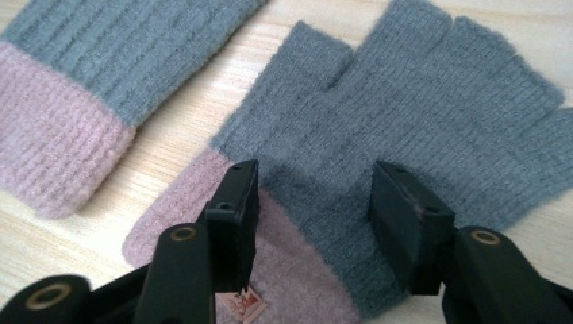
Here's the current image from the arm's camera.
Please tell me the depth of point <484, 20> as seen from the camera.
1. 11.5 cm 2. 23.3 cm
1.

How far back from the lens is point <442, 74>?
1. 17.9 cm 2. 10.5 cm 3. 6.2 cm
2.

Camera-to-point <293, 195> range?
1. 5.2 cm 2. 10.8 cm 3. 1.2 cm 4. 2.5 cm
2.

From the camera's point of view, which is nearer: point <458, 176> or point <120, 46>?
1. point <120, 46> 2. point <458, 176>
2.

